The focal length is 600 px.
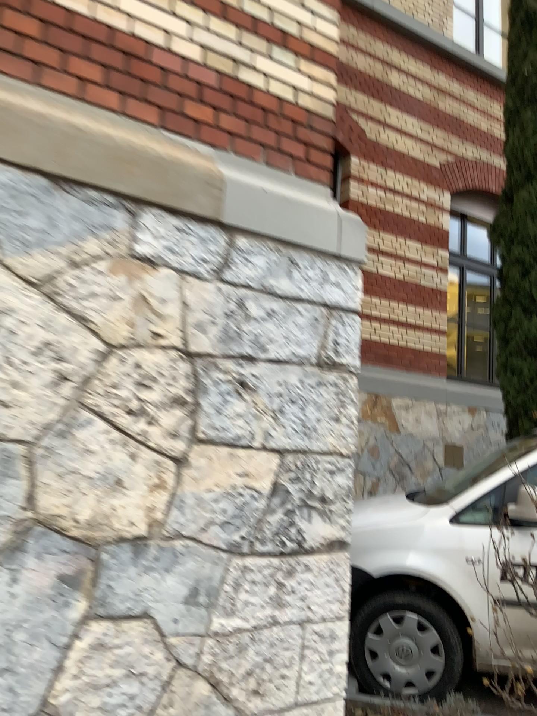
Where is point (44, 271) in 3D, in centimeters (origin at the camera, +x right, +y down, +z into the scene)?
(-61, -21, 162)

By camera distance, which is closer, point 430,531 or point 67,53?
point 67,53

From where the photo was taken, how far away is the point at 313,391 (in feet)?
6.66

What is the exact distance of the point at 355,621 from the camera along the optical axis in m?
3.47

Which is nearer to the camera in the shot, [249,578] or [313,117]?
[249,578]

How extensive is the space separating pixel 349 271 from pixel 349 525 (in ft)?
5.86

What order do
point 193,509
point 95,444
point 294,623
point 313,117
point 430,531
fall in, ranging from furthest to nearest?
point 430,531 → point 313,117 → point 294,623 → point 193,509 → point 95,444

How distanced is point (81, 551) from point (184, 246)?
929 millimetres

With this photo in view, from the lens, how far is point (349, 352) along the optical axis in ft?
6.95

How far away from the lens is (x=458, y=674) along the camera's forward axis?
10.6 feet

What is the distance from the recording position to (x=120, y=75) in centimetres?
190

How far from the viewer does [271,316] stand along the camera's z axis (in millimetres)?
1983

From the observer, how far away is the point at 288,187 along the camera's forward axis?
210 centimetres

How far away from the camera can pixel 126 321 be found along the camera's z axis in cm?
173

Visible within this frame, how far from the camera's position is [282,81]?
7.38 feet

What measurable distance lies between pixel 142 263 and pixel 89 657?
1.09 meters

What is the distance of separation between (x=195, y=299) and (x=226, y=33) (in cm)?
102

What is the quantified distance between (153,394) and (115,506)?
1.08 ft

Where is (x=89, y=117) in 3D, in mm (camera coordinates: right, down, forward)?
(-529, -692, 1770)

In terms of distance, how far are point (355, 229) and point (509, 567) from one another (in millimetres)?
1509

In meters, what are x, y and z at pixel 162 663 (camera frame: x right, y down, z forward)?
(-0.29, 0.87, 1.66)

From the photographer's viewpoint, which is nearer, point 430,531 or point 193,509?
point 193,509

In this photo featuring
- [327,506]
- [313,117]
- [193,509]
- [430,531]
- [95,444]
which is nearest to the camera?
[95,444]
